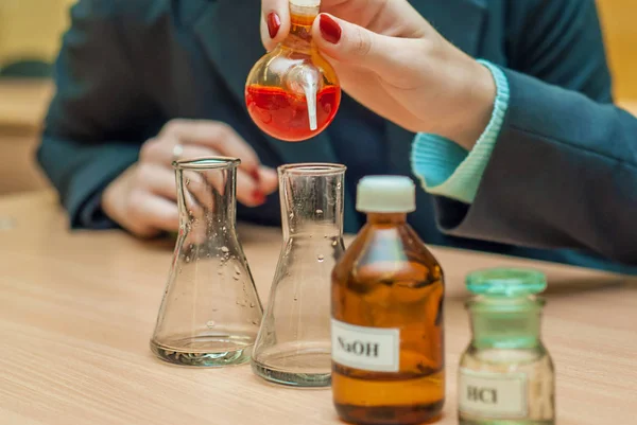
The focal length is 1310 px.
Please estimate the real-world length of the red liquid in flask at 290,111, taking its longest visible dimension. 5.4 cm
Compute the real length of the erlenmeyer flask at 303,278. 13.3 cm
Which sits further from the lens, the green bottle cap at 506,282 or the erlenmeyer flask at 303,278? the erlenmeyer flask
What's the spatial distance between the erlenmeyer flask at 303,278 and the white bottle cap at 386,194? 11.9 cm
